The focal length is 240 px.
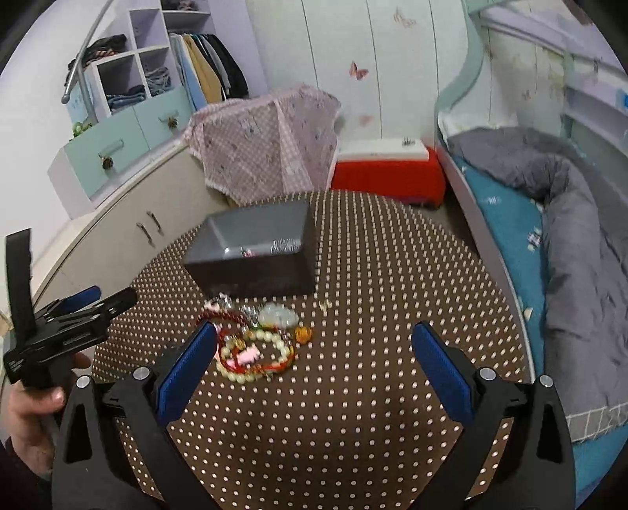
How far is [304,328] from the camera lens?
22.9cm

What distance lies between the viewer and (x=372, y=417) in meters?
0.160

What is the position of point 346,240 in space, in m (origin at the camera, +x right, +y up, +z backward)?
(0.045, 0.020, -0.315)

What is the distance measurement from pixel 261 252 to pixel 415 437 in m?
0.214

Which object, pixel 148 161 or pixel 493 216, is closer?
pixel 493 216

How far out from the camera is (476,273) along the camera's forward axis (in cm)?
23.5

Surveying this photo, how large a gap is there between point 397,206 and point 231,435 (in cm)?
35.6

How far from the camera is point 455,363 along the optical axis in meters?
0.071

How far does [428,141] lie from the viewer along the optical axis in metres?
1.403

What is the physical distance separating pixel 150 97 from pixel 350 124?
124.1cm

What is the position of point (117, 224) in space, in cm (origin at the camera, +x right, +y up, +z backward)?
(-68.0, 10.8, -63.6)

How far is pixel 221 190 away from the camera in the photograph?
1.142 meters

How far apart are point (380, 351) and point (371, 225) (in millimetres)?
180

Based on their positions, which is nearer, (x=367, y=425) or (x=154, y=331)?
(x=367, y=425)

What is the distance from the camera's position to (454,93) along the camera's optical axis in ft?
3.562

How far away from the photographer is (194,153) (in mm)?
962

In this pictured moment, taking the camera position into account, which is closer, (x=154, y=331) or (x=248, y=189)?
(x=154, y=331)
